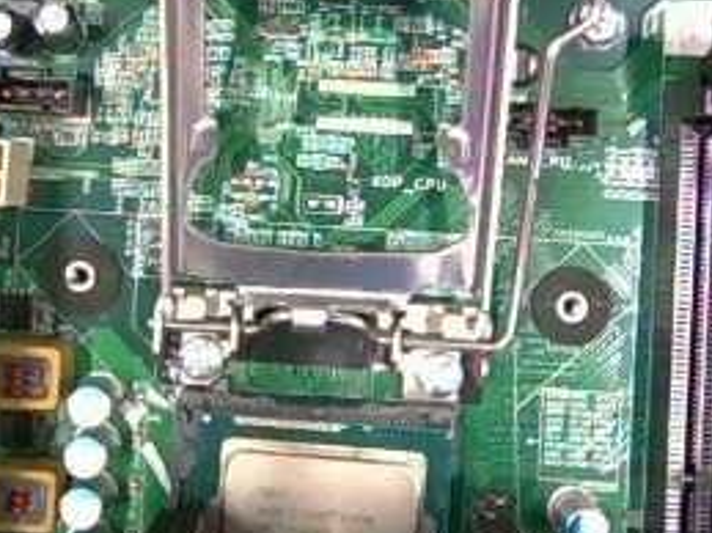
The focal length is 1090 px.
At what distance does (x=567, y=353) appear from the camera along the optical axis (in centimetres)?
17.1

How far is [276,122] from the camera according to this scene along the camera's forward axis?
6.54 inches

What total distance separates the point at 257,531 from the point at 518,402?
44 mm

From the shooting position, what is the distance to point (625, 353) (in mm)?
172

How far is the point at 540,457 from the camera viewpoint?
17.2cm

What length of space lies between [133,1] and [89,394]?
0.06 m

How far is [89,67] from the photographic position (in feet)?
0.54

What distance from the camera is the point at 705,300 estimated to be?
167 mm

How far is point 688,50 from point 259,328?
0.08 metres

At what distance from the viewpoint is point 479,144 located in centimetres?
15.3

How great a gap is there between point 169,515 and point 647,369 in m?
0.07

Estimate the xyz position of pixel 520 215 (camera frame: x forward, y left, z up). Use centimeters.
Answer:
(16.0, -2.4, 0.8)

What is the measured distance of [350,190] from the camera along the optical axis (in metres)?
0.17

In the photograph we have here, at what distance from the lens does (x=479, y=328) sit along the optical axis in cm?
16.6

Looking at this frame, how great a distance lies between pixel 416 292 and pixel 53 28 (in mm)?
66

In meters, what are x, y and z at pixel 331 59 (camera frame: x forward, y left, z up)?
(0.166, 0.004, 0.032)

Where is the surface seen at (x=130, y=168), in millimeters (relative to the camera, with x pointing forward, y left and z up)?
(166, 35, 15)

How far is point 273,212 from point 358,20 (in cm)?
3.2
